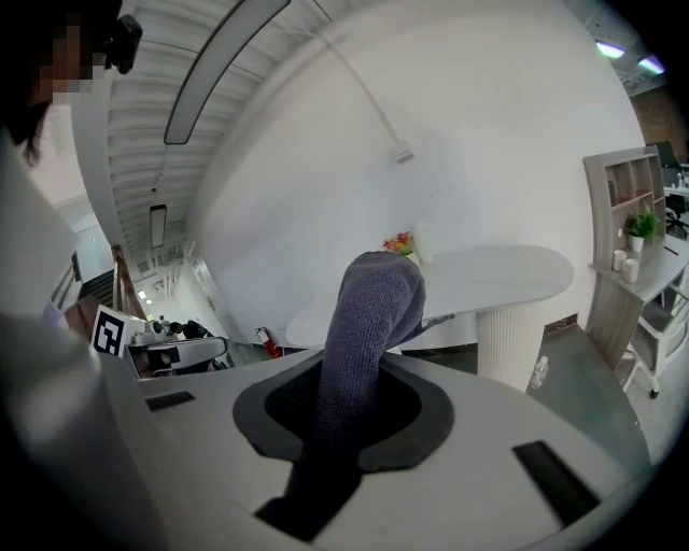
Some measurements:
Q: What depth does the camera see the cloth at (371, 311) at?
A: In this image, the depth of the cloth at (371, 311) is roughly 0.090 m.
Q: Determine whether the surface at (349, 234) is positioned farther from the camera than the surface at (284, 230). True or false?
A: false
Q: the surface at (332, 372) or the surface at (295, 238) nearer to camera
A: Between the surface at (332, 372) and the surface at (295, 238), the one more in the foreground is the surface at (332, 372).
